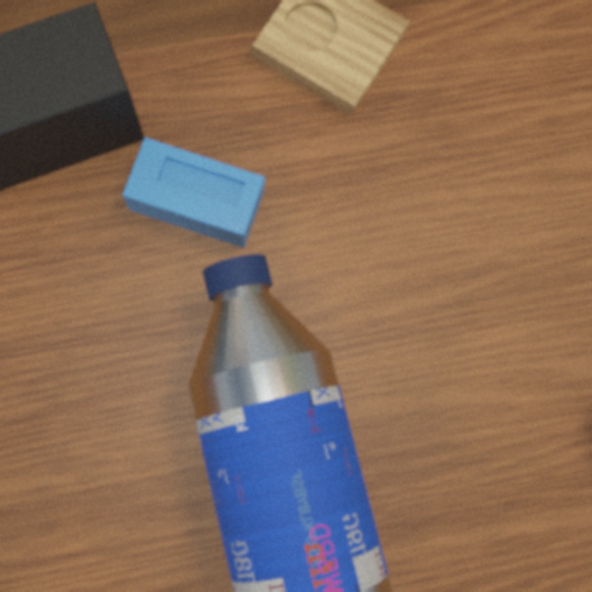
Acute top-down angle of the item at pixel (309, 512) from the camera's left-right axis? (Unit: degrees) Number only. 76
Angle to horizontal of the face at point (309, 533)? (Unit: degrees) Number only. 5
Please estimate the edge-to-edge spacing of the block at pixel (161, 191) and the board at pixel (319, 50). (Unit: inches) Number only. 2.3
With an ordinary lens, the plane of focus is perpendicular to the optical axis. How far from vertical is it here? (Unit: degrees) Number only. 79
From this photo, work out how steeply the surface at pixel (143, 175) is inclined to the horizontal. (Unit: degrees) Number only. 0
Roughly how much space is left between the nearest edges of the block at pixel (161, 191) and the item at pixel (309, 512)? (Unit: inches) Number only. 0.6
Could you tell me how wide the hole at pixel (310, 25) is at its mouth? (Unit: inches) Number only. 1.1
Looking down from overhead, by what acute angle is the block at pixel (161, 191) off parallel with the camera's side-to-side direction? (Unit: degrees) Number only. 18
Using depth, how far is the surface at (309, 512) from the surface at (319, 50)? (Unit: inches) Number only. 9.1
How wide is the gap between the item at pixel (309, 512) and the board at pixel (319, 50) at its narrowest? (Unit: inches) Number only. 3.8
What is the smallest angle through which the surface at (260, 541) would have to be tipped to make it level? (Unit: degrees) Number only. 31
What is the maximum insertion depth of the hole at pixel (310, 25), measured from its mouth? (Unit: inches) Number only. 0.2
